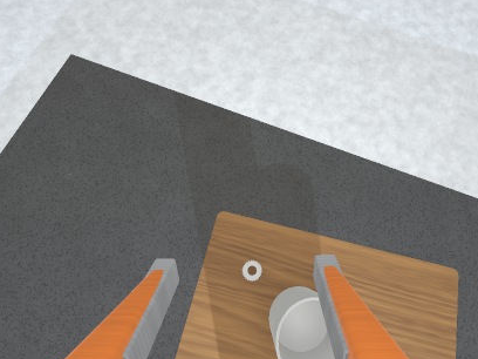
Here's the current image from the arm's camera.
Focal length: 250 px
I need to point straight at the mug. How much left/right, how much up/down? -> right: 6.8 centimetres, then down: 26.2 centimetres
How far to the left or right of where the gripper is pointing is pixel (162, 222)? -> left: 15.3 centimetres
Say whether the gear is less than 10 centimetres from the pincer tips. -> no
Could you estimate how far pixel (219, 221) is from the fingertips of the gripper? -> 29.6 centimetres
